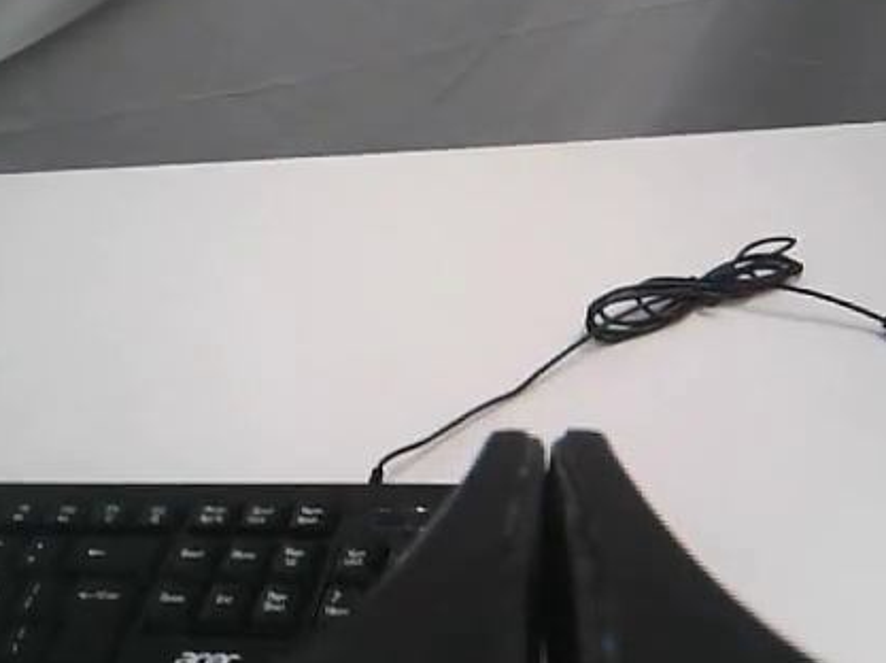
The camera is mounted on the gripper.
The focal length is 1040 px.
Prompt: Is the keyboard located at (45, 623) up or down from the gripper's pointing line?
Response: down

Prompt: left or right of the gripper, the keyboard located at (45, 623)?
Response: left

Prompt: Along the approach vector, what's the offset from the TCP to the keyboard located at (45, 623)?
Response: 203mm

